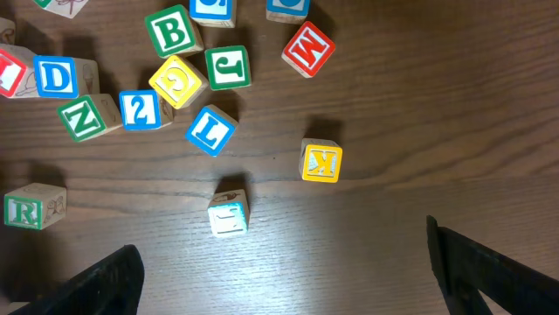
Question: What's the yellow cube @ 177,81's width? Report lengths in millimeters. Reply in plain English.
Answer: Close to 33 millimetres.

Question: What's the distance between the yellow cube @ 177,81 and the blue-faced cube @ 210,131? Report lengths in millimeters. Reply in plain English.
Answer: It comes to 45 millimetres.

